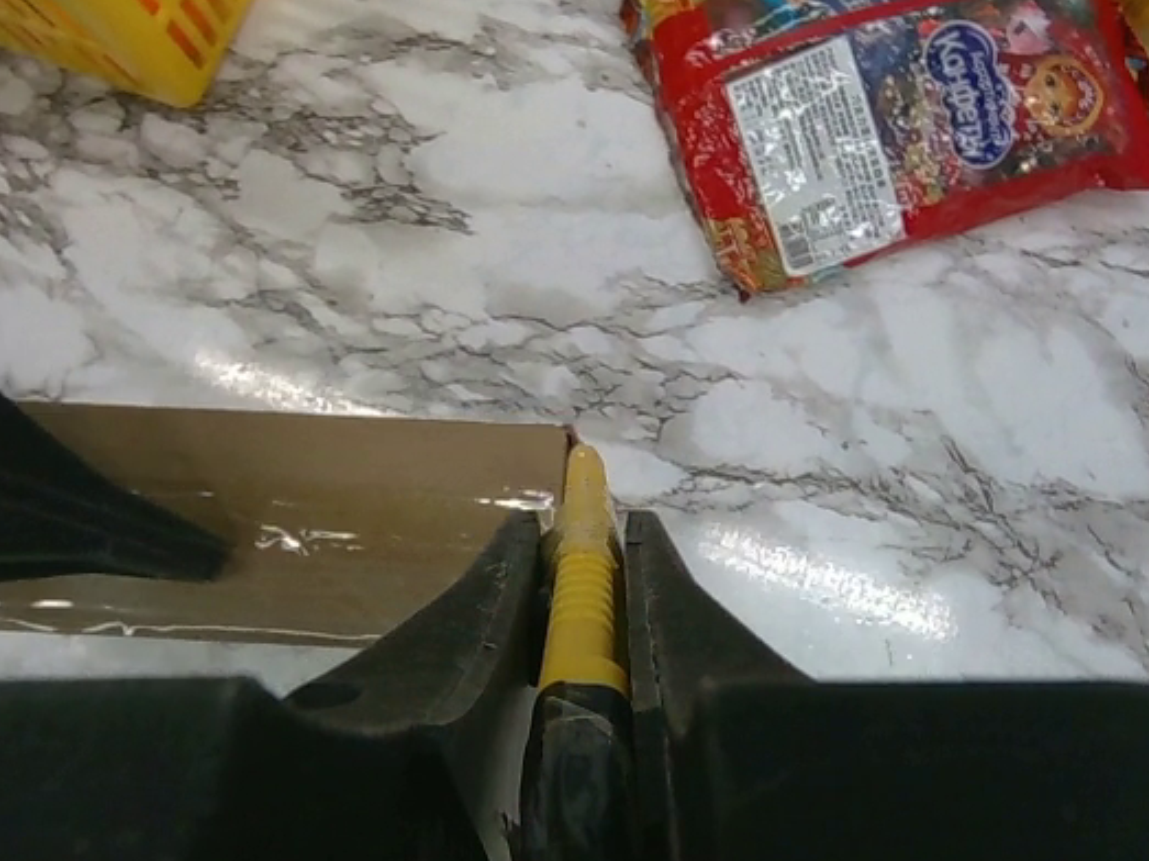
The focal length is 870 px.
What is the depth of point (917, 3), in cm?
40.6
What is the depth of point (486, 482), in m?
0.227
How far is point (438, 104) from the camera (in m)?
0.452
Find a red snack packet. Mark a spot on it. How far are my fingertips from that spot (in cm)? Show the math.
Where the fingertips would meet: pixel (585, 534), depth ≈ 14.9 cm
Red snack packet: pixel (901, 86), depth ≈ 40.4 cm
Ahead = object depth - fingertip depth = 40.4 - 14.9 = 25.5 cm
Right of the fingertips ≈ 13.8 cm
Down from the fingertips ≈ -17.7 cm
Total distance = √(ahead² + right² + down²) = √(25.5² + 13.8² + (-17.7)²) = 34.0 cm
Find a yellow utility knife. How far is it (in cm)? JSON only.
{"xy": [583, 569], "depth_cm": 11.9}
